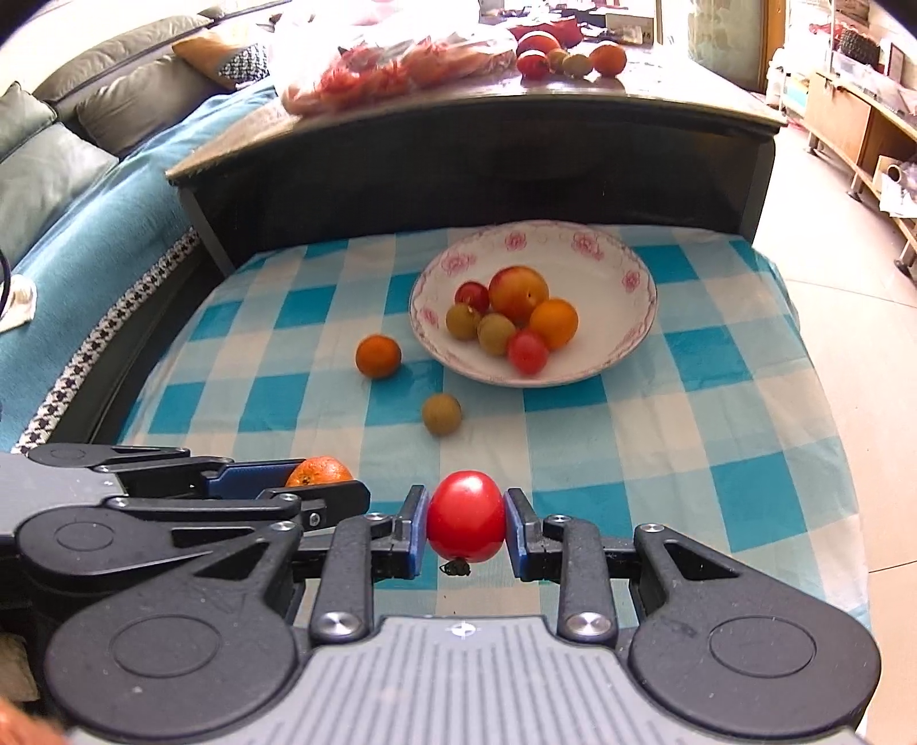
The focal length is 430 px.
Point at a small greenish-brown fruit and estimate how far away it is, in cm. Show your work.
Position in the image: (442, 414)
Endpoints: (432, 395), (451, 434)
Span in the image = sqrt((451 - 432)^2 + (434 - 395)^2) = 43 px
Actual span: about 2.8 cm
Depth = focal length * actual span / span in the image = 430 * 2.8 / 43 = 28.0 cm
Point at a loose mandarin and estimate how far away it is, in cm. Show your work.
Position in the image: (379, 356)
Endpoints: (355, 357), (402, 357)
Span in the image = 402 - 355 = 47 px
Actual span: about 3.5 cm
Depth = focal length * actual span / span in the image = 430 * 3.5 / 47 = 32.0 cm
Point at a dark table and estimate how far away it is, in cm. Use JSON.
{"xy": [459, 138], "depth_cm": 32.5}
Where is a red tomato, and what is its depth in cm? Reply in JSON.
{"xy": [466, 516], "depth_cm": 12.8}
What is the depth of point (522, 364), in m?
0.272
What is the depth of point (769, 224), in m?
0.794
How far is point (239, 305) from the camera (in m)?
0.405
